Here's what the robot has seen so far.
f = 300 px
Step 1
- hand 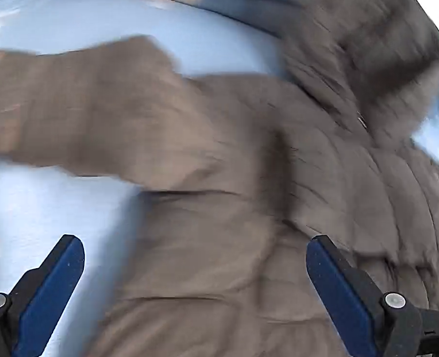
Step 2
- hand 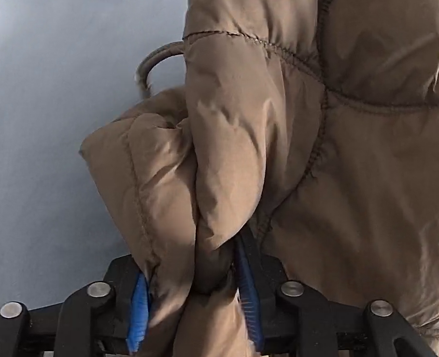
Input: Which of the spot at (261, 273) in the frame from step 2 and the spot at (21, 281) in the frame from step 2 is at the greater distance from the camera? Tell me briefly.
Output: Looks like the spot at (21, 281) in the frame from step 2.
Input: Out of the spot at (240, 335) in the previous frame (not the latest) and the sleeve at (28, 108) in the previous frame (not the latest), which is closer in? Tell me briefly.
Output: That would be the spot at (240, 335) in the previous frame (not the latest).
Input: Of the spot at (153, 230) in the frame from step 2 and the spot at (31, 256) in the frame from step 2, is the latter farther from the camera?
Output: yes
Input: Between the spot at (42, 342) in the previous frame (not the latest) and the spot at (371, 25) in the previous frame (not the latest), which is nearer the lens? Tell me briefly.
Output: Pretty sure it's the spot at (42, 342) in the previous frame (not the latest).
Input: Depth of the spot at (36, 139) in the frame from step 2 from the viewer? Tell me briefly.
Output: Approximately 0.161 m.
